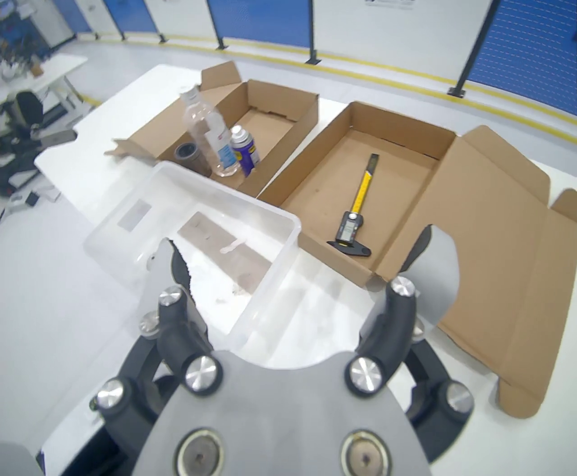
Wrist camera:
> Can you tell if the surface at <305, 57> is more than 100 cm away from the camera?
Yes.
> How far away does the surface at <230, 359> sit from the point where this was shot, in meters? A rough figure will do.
Estimated at 0.06 m.
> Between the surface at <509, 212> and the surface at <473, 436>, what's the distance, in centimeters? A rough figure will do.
Around 32 cm.
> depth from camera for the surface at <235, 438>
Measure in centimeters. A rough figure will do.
Depth: 5 cm.
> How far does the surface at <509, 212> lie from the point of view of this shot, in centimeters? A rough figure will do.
Close to 33 cm.
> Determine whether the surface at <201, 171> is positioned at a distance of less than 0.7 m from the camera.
Yes.
